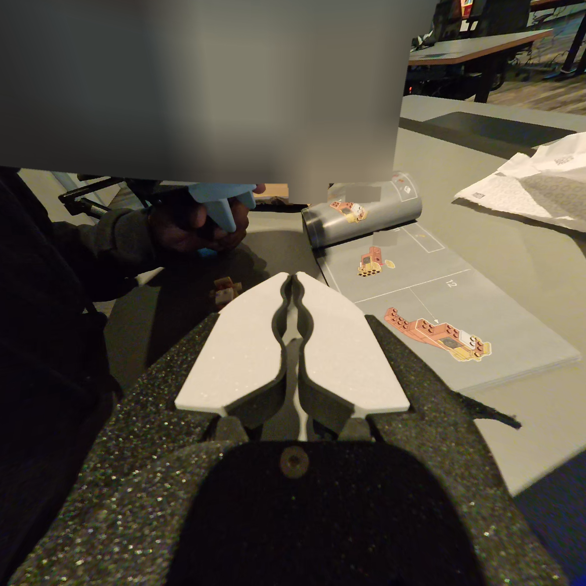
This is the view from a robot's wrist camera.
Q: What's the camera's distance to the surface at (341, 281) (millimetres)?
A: Around 243 millimetres.
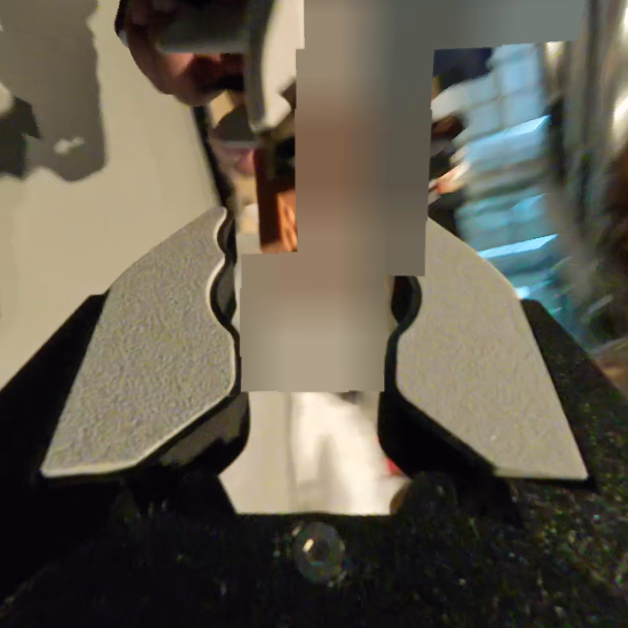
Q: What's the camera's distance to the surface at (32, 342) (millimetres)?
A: Around 239 millimetres.
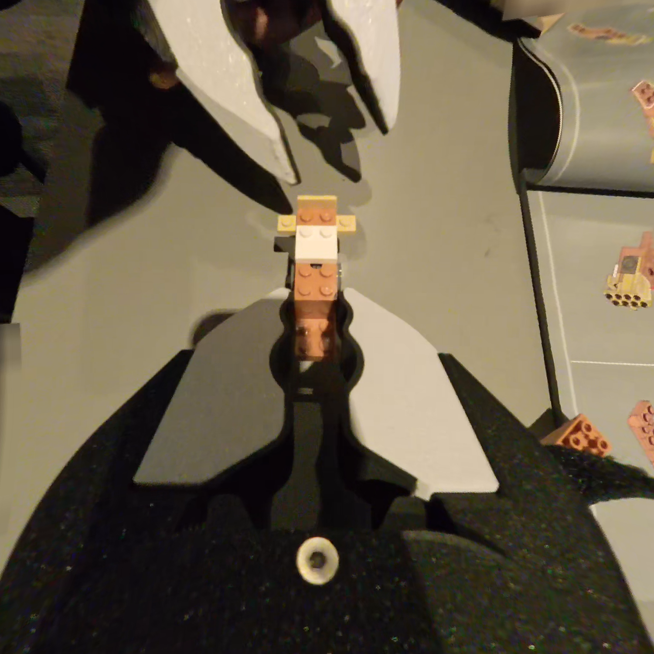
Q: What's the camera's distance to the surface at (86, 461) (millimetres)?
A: Around 65 millimetres.
